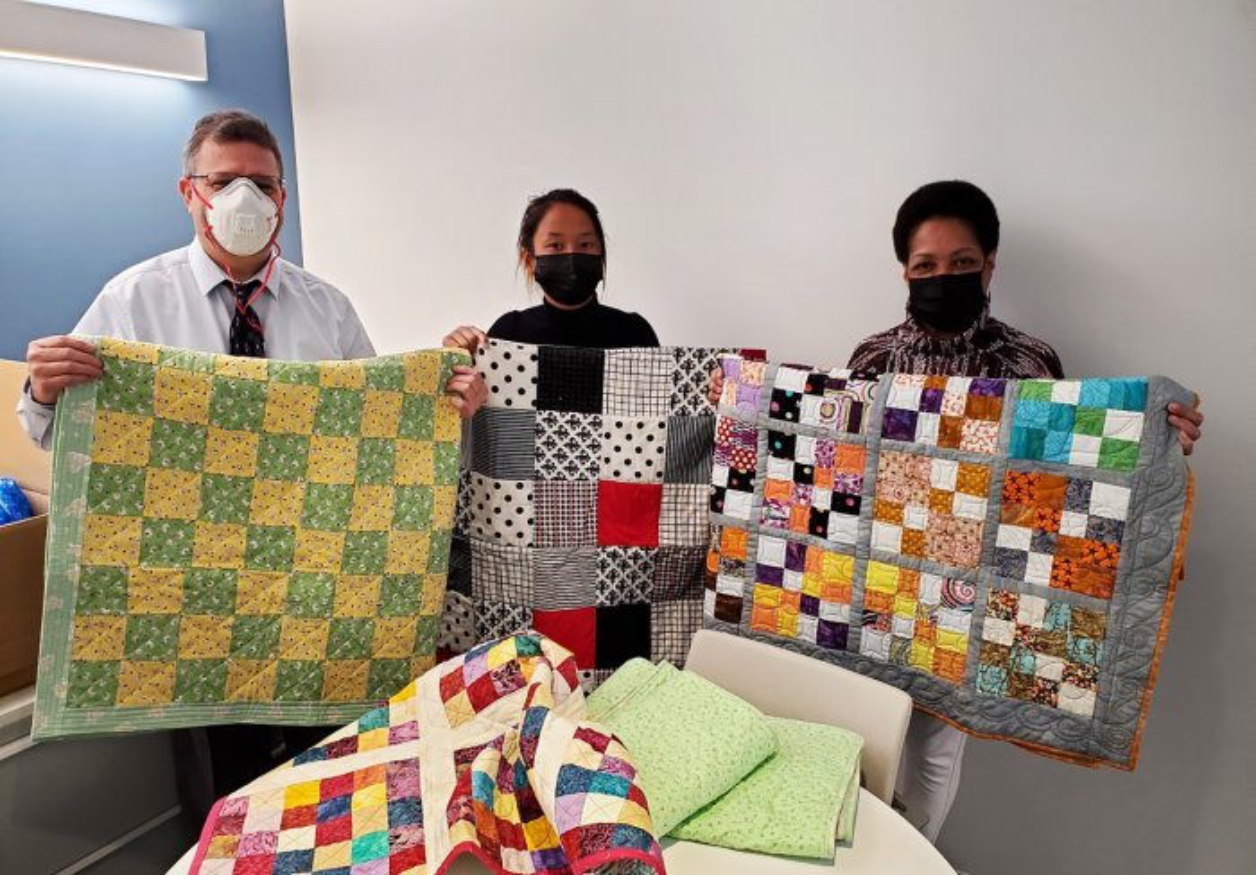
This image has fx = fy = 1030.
Range to the white chair located at column 810, row 696? [meters] No need to be exact. ~1.4 m.
The man in white dress shirt located at column 218, row 320 is how far from the camera? [meters] No need to be exact. ~1.6 m.
How far off is the white n95 respirator mask located at column 243, row 217 from whoever took this picture? [meters] No need to be exact. ~1.6 m.
